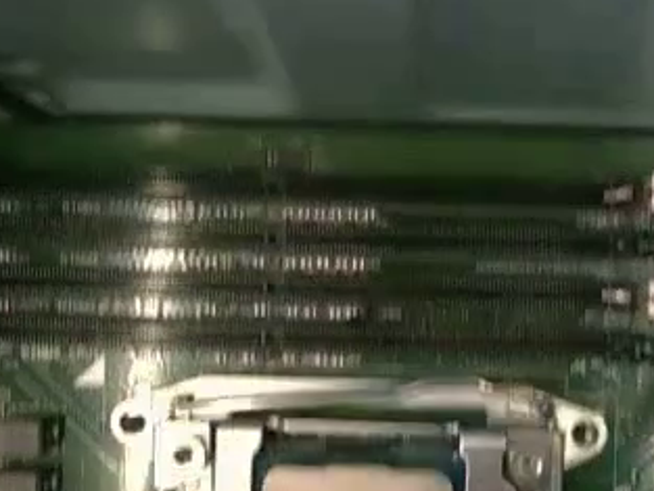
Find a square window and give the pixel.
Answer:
(362,427)

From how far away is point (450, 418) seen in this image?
16.8cm

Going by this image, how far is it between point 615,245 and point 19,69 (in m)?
0.120

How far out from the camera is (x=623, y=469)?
0.168 m

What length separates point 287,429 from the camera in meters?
0.167

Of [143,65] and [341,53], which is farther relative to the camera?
[143,65]

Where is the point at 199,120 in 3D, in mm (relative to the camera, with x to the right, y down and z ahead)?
(-26, -26, 175)

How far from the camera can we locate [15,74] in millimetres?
164

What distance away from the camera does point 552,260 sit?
0.551 feet

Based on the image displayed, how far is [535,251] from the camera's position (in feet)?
0.552

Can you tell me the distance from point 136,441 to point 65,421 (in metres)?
0.015

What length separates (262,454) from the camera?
0.552 feet

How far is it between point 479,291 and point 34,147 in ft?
0.318

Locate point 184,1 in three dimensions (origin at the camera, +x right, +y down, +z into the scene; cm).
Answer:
(-1.8, -3.2, 11.1)

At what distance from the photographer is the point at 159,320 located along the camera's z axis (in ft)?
0.571

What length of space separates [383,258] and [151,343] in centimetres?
5.1

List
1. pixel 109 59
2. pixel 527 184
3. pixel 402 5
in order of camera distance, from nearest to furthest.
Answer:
pixel 402 5
pixel 109 59
pixel 527 184

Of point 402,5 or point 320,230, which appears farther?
point 320,230
